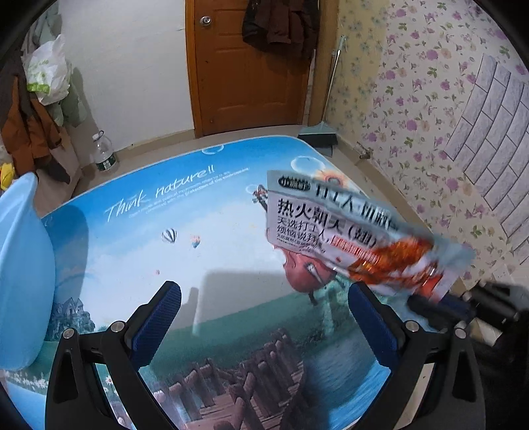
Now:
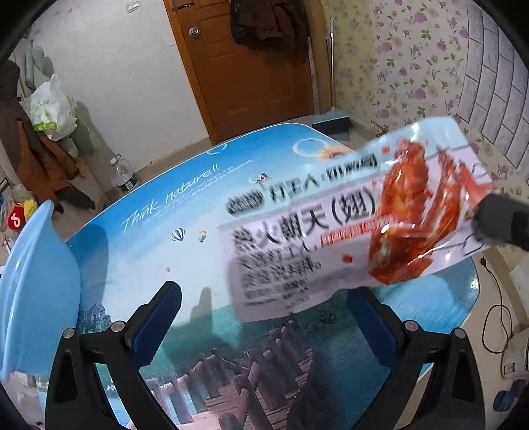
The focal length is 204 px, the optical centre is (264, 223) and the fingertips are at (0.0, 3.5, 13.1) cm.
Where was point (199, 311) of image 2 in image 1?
[191, 320]
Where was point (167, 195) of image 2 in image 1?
[157, 190]
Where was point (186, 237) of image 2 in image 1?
[178, 240]
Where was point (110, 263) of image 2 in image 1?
[90, 254]
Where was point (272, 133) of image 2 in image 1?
[269, 143]
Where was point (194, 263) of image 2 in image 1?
[186, 269]
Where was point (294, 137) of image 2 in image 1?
[291, 152]
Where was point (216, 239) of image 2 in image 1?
[211, 248]
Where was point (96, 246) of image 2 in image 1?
[74, 231]
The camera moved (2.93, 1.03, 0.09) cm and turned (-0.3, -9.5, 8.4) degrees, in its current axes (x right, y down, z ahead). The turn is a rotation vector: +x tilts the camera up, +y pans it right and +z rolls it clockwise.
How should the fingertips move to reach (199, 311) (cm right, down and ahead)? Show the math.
Match in image 1: (191, 320)
Lens distortion: large, but it mostly cancels out here
With the camera's turn undone = (191, 320) rotated by (0.3, 9.5, -8.4) degrees = (241, 322)
Disparity in x = 241 - 199 = 42 px
Pixels from centre = 241 - 264 = -23 px
Depth = (focal length * move right - pixels from centre * move ahead) / disparity = (204 * 2.93 - (-23) * 0.09) / 42 = (597.72 - (-2.07)) / 42 = 599.79 / 42 = 14.3 cm
Right of the camera ≈ -5.0 cm
Down from the camera ≈ 6.8 cm
Offset = (right, down, depth) - fingertips = (-5.0, 6.8, 14.3) - (0.0, 3.5, 13.1) = (-5.0, 3.3, 1.2) cm
Is that point where the fingertips would close? no
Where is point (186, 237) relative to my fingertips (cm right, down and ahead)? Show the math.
Match in image 1: (178, 240)
Lens distortion: small
With the camera's turn undone = (178, 240) rotated by (0.3, 9.5, -8.4) degrees = (219, 247)
Disparity in x = 219 - 186 = 33 px
Pixels from centre = 219 - 264 = -45 px
Depth = (focal length * move right - pixels from centre * move ahead) / disparity = (204 * 2.93 - (-45) * 0.09) / 33 = (597.72 - (-4.05)) / 33 = 601.77 / 33 = 18.2 cm
Right of the camera ≈ -7.3 cm
Down from the camera ≈ 1.3 cm
Offset = (right, down, depth) - fingertips = (-7.3, 1.3, 18.2) - (0.0, 3.5, 13.1) = (-7.3, -2.2, 5.1) cm
Is that point where the fingertips would close? no
